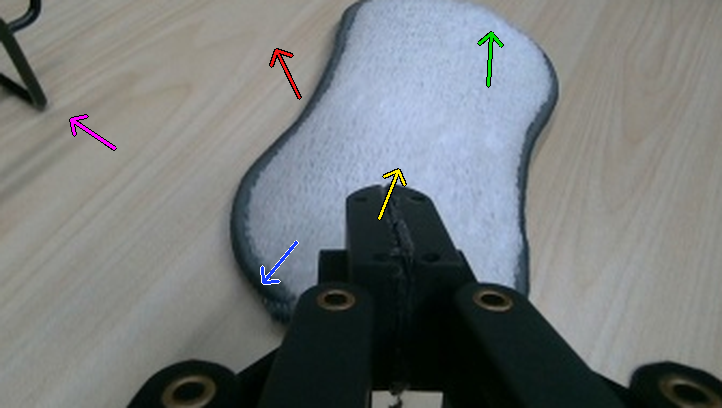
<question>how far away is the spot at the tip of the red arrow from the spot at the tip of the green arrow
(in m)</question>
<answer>0.100</answer>
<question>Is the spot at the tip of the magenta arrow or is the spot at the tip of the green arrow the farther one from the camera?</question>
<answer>spot at the tip of the green arrow</answer>
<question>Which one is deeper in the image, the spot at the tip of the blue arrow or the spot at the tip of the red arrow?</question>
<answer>spot at the tip of the red arrow</answer>
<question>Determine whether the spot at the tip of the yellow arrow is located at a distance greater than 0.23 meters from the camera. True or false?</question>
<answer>False.</answer>
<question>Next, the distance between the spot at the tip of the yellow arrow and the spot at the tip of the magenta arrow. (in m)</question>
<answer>0.123</answer>
